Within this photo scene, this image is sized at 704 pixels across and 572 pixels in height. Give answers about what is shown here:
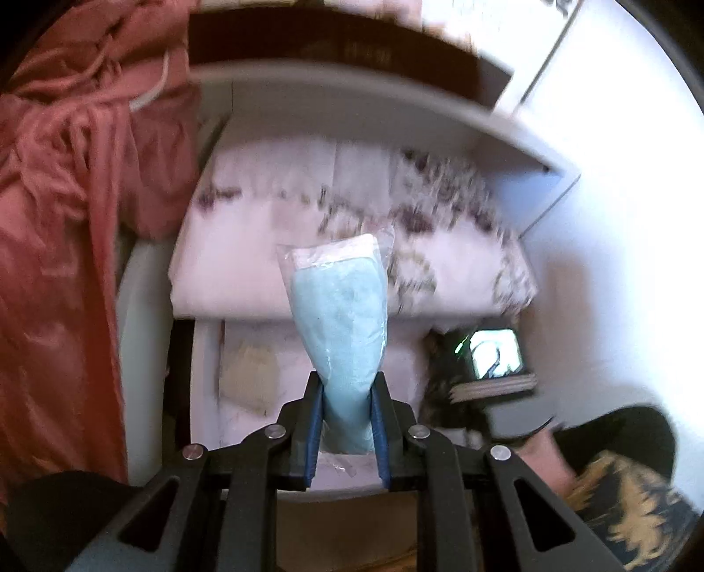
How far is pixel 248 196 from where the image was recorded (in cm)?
26.0

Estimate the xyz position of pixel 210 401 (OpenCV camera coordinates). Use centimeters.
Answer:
(-15.9, 11.2, 27.5)

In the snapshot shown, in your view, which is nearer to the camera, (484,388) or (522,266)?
(484,388)

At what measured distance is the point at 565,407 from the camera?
1.000 feet

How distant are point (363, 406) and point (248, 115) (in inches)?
19.81

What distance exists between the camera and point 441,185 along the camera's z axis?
386mm

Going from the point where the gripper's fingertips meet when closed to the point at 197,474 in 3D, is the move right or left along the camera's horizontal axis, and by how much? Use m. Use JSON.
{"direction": "left", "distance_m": 0.040}

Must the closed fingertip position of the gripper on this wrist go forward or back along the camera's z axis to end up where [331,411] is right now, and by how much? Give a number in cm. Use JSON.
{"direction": "back", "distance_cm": 2.3}

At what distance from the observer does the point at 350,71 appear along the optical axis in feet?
0.46

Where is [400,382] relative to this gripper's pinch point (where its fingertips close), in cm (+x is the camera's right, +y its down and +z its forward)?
(7.5, 7.3, 23.4)

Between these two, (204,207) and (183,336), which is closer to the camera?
(204,207)

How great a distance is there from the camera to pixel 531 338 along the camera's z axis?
0.40 meters

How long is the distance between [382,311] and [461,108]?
203 millimetres

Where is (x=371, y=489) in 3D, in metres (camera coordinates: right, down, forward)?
(0.032, 0.235, 0.289)

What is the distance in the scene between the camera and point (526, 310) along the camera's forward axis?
1.366 ft

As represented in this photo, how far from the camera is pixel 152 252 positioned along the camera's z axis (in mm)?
254

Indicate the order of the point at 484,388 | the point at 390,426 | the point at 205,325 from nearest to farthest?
the point at 390,426
the point at 484,388
the point at 205,325

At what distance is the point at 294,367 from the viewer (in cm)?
33.4

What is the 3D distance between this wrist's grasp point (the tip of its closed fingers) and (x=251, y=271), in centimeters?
15.2

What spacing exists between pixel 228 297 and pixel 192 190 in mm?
184

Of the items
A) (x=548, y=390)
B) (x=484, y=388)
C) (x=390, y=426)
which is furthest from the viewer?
(x=548, y=390)

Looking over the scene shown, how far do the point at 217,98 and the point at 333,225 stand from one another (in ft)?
1.16

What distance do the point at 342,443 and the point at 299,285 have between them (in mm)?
78

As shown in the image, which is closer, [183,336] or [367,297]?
[367,297]

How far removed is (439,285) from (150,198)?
334 millimetres

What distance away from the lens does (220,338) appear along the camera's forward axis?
33.1 centimetres

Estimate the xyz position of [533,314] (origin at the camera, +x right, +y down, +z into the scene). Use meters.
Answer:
(0.331, 0.017, 0.400)
